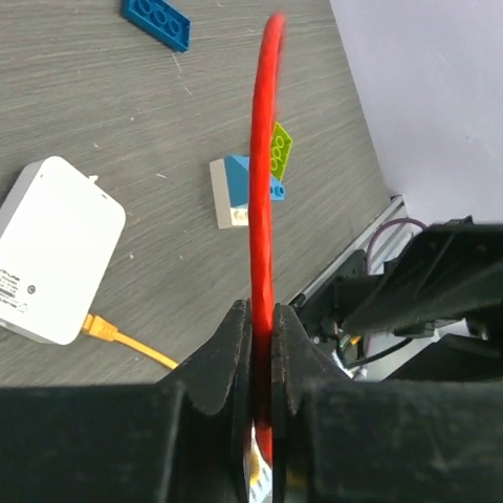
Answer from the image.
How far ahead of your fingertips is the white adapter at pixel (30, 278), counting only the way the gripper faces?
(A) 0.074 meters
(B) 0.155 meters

(A) 0.074 meters

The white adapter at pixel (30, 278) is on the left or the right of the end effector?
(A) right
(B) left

(B) left

